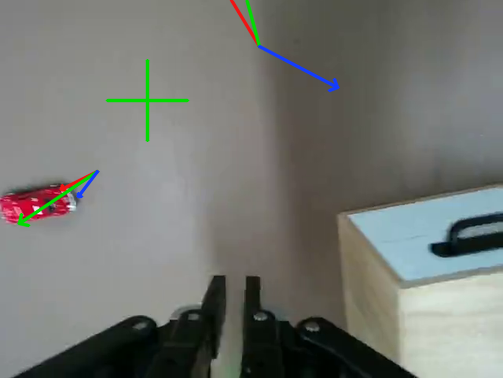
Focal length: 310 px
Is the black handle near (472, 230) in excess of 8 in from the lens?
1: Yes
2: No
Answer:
1
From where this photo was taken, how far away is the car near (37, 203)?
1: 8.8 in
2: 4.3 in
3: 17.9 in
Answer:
3
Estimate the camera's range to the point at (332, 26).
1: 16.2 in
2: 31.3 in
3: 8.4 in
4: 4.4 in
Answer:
1
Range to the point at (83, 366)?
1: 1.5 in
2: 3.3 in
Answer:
2
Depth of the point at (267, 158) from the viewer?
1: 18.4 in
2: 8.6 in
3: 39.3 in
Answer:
1
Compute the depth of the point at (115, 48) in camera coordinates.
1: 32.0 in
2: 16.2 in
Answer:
2
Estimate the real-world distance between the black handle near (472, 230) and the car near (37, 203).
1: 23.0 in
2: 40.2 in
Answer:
1
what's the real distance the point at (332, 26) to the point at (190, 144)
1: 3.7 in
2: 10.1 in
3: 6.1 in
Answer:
2
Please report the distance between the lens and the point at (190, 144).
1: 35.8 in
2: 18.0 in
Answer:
2
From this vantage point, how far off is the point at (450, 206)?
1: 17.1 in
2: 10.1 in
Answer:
1
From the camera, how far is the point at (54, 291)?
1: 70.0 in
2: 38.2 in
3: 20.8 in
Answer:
3
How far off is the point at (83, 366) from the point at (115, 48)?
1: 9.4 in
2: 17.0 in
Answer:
2
